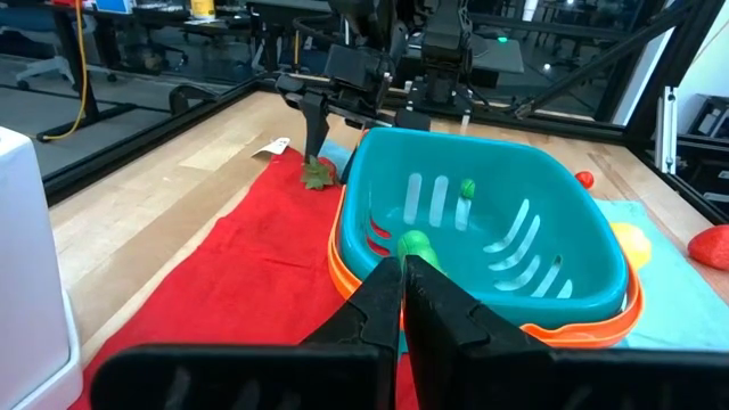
<question>With sorted(objs, key=lambda o: o.x), would the red cloth at 248,292 appear after or before a detection at the image's centre column?</question>
<answer>before</answer>
<question>If the image is split into two equal columns numbered 0 and 1 from the left, which holds the small teal plastic basket at 525,243, column 0 or column 1?</question>
<answer>column 1</answer>
<question>Suppose a robot drags the small teal plastic basket at 525,243 a little to the left. Relative to the image, is that toward the centre or away from the centre?</question>
<answer>toward the centre</answer>
